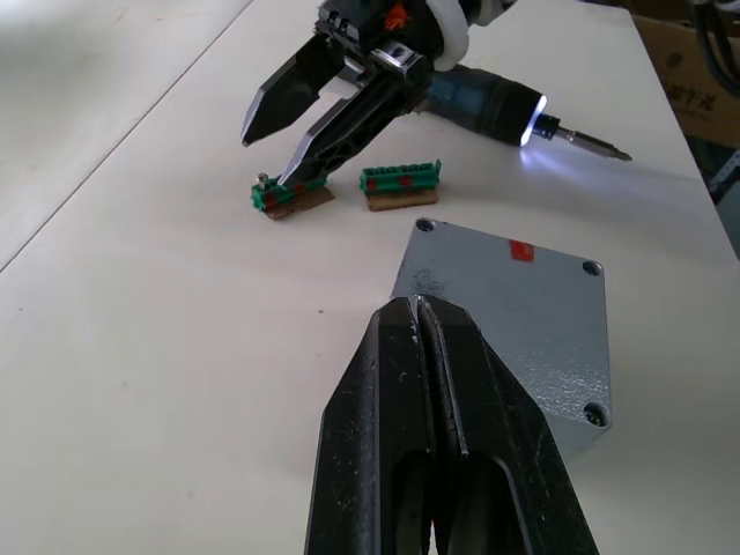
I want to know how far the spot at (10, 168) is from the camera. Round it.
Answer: Roughly 27 cm.
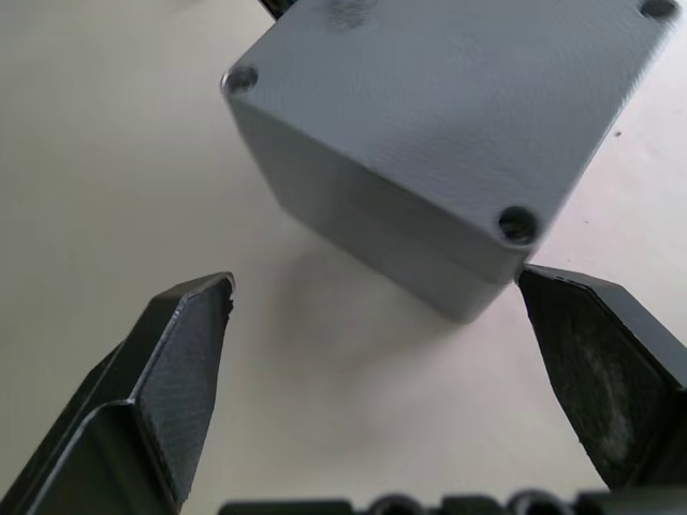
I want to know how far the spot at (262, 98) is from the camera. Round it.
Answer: Roughly 9 cm.
